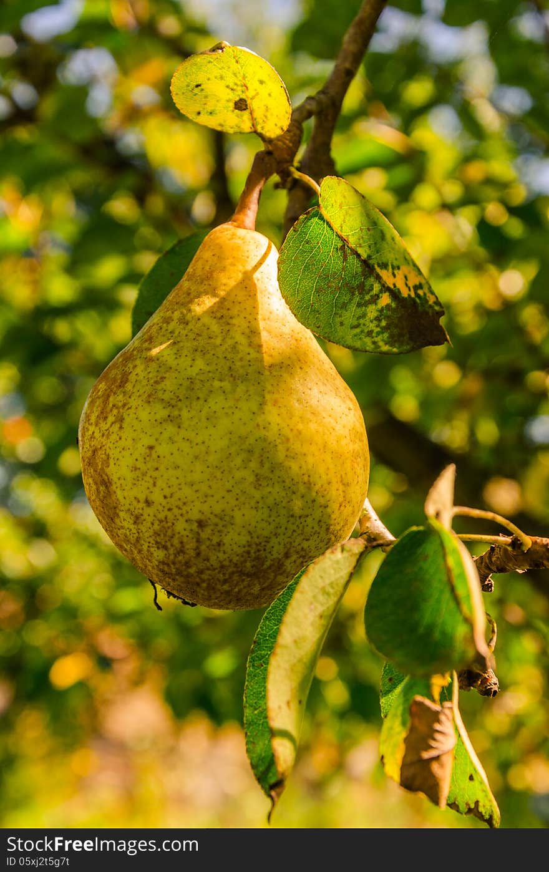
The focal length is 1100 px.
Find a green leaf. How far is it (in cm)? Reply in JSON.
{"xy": [291, 663], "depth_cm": 25.7}
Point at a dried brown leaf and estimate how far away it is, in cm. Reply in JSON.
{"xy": [430, 750], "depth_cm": 26.0}
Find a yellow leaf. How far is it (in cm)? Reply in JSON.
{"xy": [232, 92], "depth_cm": 30.6}
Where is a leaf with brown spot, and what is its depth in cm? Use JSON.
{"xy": [357, 277], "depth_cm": 29.4}
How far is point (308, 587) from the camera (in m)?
0.263
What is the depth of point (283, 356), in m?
0.307
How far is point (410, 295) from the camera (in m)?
0.288
